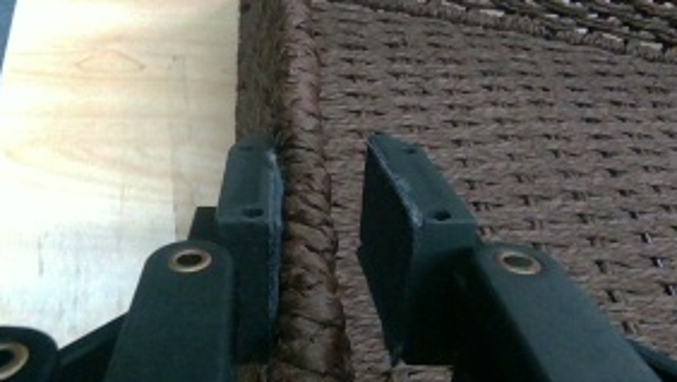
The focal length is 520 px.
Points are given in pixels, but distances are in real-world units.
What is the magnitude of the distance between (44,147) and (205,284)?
6.49 inches

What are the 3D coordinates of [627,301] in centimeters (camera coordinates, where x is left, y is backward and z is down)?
(-11.3, -22.4, 4.3)

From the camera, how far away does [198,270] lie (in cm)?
7.0

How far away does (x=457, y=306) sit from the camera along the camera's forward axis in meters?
0.077

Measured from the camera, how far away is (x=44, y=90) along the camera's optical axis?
0.209 metres

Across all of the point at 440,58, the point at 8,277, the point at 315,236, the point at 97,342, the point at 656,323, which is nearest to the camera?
the point at 97,342

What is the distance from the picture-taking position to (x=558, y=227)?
0.234 meters

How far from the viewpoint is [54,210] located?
0.600ft

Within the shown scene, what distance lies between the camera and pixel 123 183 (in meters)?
0.197

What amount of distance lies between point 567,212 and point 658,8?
0.156 meters

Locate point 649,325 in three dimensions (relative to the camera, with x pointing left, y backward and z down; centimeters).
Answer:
(-11.9, -22.1, 5.2)

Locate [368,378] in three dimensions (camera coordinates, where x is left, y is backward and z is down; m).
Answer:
(-0.009, -0.179, 0.062)

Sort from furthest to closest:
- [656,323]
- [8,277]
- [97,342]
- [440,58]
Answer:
[440,58]
[656,323]
[8,277]
[97,342]

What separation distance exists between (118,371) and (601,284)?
215mm

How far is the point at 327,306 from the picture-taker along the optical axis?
0.082 meters

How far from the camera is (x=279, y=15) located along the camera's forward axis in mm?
127

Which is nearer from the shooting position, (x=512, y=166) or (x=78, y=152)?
(x=78, y=152)

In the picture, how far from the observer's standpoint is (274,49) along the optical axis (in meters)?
0.128

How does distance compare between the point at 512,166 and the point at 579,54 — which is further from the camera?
the point at 579,54

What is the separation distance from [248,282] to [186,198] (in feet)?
0.432

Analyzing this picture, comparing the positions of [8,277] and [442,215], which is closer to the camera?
[442,215]

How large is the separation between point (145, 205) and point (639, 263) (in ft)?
0.675

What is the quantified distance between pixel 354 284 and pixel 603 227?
0.120 m
